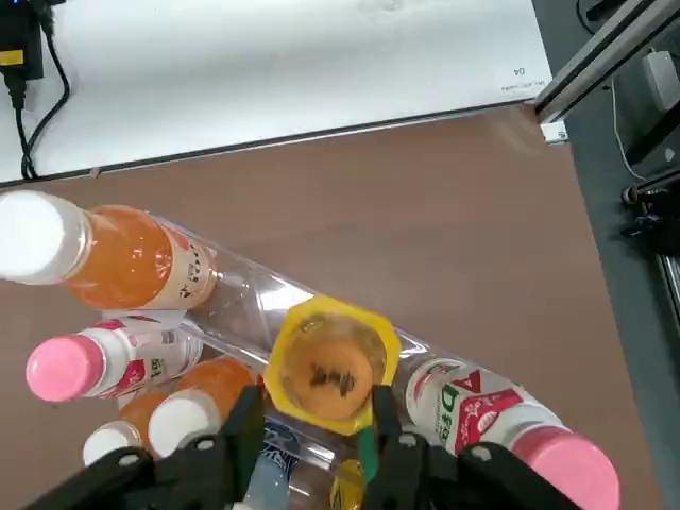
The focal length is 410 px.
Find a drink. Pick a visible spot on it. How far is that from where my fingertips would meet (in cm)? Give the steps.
Where the fingertips would meet: pixel (318, 400), depth ≈ 15.6 cm
Drink: pixel (121, 260), depth ≈ 22.0 cm
Ahead = object depth - fingertip depth = 22.0 - 15.6 = 6.4 cm
Right of the fingertips ≈ -11.0 cm
Down from the fingertips ≈ -5.2 cm
Total distance = √(ahead² + right² + down²) = √(6.4² + (-11.0)² + (-5.2)²) = 13.7 cm
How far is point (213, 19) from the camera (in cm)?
61.5
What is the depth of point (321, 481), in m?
0.517
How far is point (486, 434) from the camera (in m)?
0.205
